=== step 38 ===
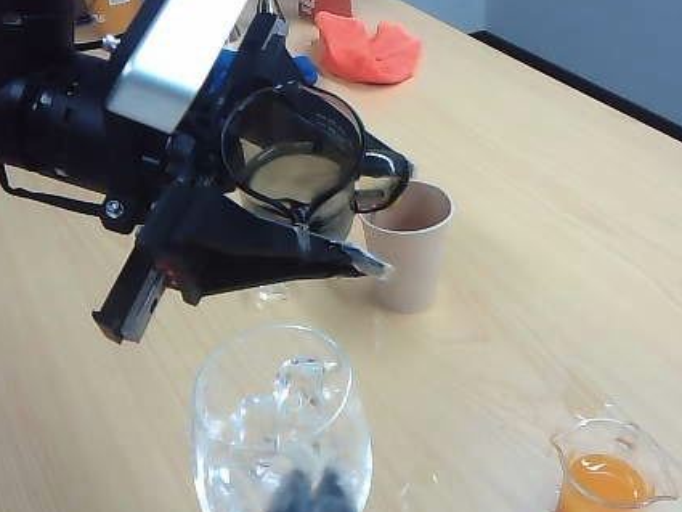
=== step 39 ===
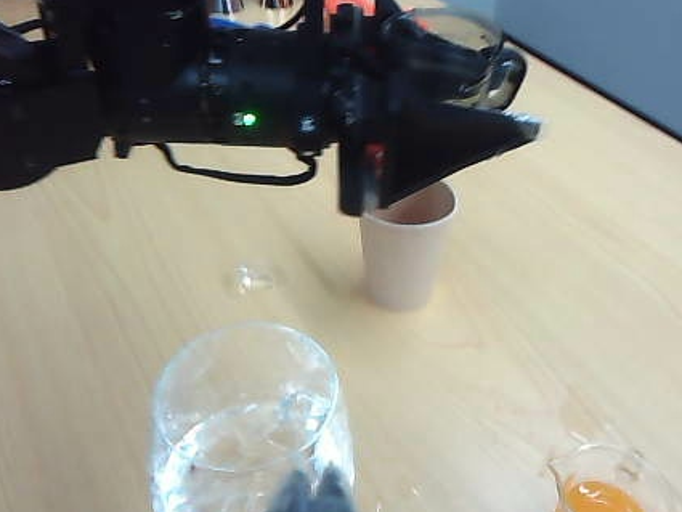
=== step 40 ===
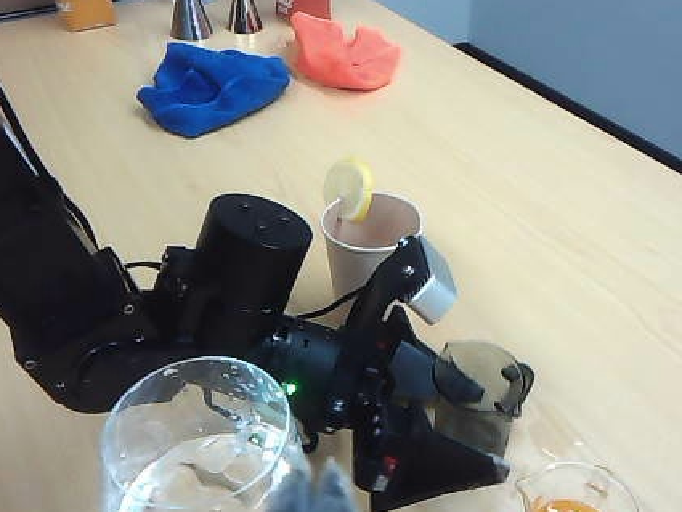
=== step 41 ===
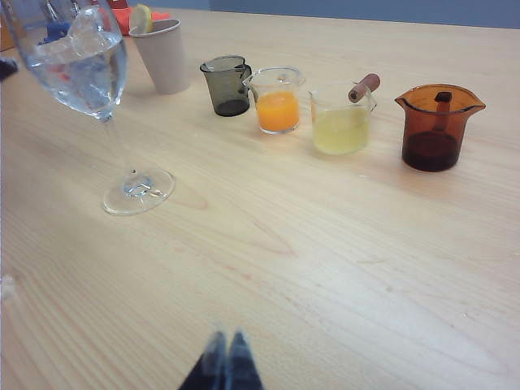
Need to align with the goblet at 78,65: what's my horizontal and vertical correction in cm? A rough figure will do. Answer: 13 cm to the left, 2 cm up
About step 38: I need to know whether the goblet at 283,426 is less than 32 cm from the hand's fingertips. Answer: yes
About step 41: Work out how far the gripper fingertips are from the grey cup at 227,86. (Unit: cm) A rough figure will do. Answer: about 41 cm
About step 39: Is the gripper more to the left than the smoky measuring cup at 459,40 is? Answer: yes
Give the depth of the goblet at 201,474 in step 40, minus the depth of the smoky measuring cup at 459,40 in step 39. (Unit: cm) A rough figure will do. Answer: -10 cm
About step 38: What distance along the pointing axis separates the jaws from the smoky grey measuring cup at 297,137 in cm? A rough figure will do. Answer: about 21 cm
